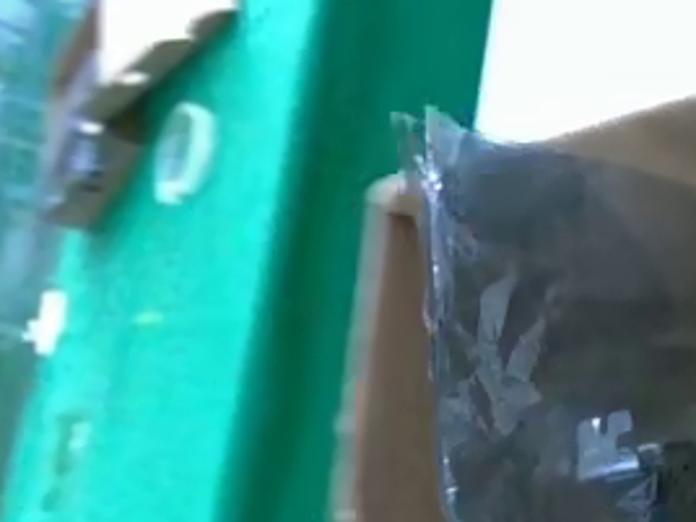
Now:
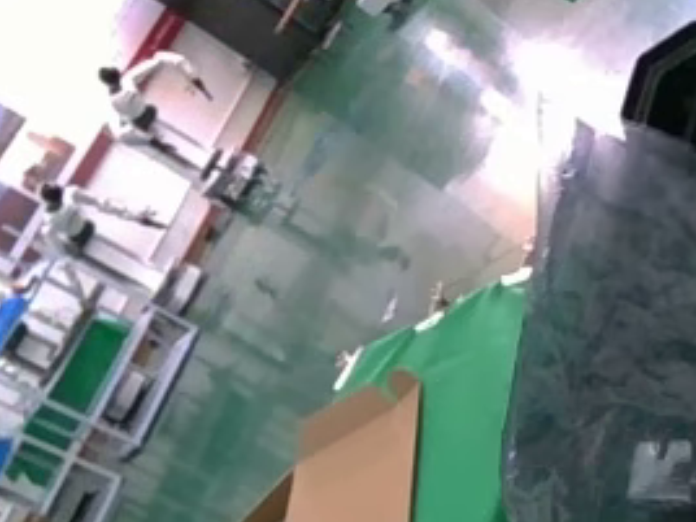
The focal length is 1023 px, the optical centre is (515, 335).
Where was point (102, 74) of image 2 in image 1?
out of view
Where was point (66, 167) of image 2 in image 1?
out of view
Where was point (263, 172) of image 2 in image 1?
out of view
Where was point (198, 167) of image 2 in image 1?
out of view
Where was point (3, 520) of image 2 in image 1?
out of view
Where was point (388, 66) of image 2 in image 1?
out of view
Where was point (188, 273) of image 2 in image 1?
out of view
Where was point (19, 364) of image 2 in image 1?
out of view
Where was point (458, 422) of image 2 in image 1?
out of view
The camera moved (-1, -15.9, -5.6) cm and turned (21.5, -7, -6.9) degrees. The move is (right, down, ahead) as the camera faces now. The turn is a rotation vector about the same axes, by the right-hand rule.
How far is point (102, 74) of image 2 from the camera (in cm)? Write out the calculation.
Match in image 1: out of view, so can't triangulate
Depth ≈ 717.9 cm
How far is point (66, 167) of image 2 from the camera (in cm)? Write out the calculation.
Match in image 1: out of view, so can't triangulate
Depth ≈ 740.4 cm
